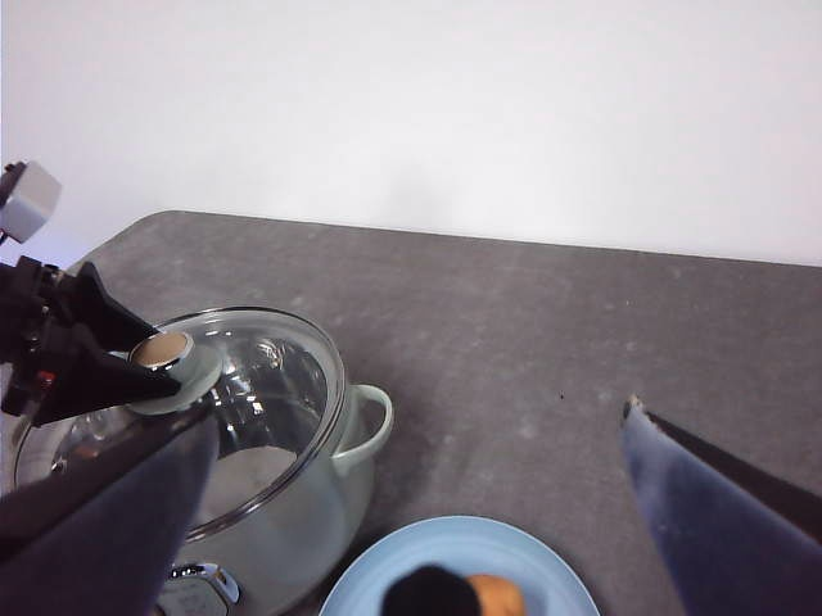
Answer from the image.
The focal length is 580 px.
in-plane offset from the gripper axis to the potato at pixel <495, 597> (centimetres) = right: 4.8; down: 24.1
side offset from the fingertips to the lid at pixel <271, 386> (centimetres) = left: 13.4
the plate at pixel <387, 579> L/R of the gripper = left
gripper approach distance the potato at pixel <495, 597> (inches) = 6.6
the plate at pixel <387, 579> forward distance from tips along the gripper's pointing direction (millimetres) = 222
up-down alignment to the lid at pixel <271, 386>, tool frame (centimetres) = down: 18.5
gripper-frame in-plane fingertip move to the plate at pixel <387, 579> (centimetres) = left: 2.5; down: 28.3
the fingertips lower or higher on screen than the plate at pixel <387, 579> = higher
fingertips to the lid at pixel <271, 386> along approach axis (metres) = 0.345
